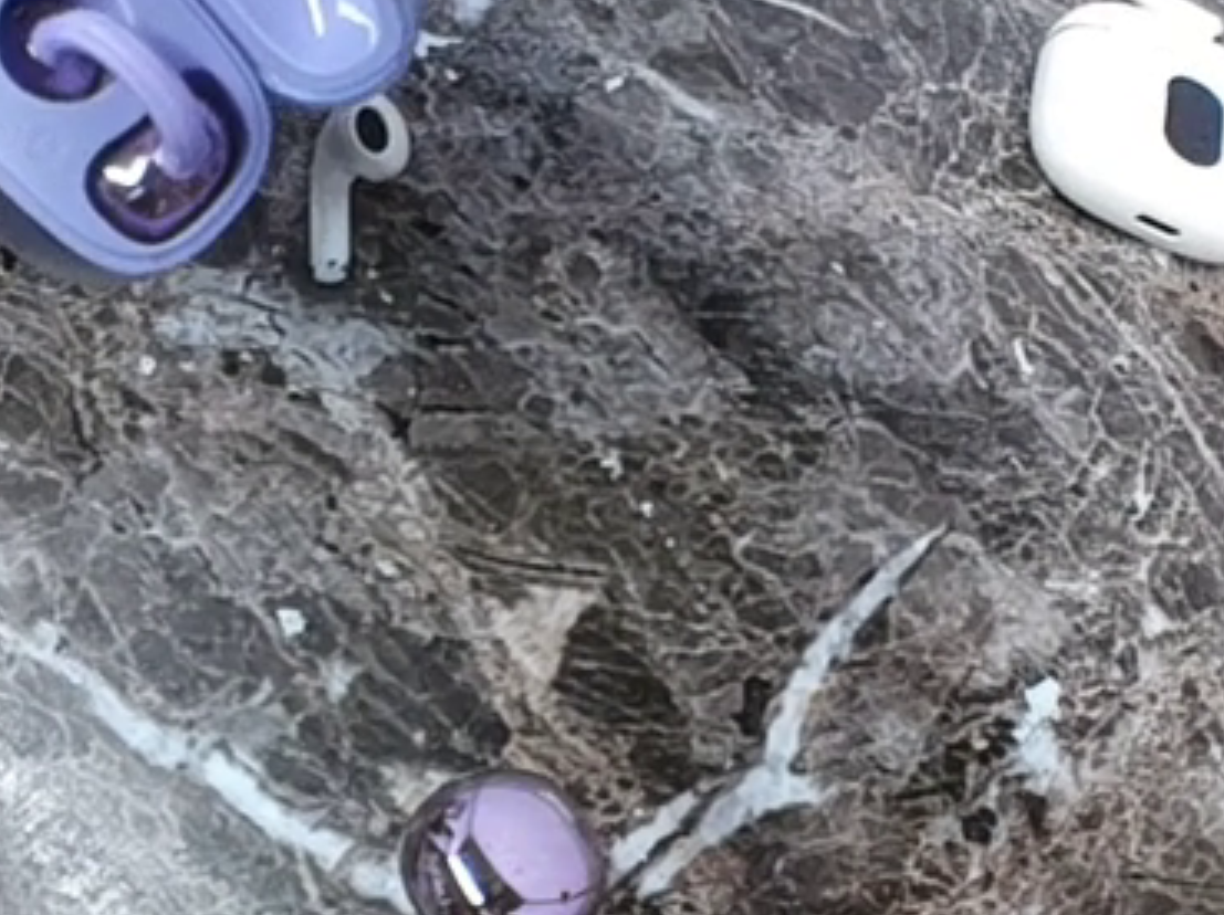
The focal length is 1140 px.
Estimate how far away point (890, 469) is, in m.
0.173
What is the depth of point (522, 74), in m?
0.192
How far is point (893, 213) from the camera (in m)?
0.187
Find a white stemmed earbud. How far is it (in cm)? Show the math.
Location: (363, 144)
Edges: (309, 256), (386, 101)
Span in the image = sqrt((386 - 309)**2 + (256 - 101)**2) = 173 px
Real span ~ 2.7 cm
Depth = focal length * real span / span in the image = 1140 * 2.7 / 173 = 17.8 cm
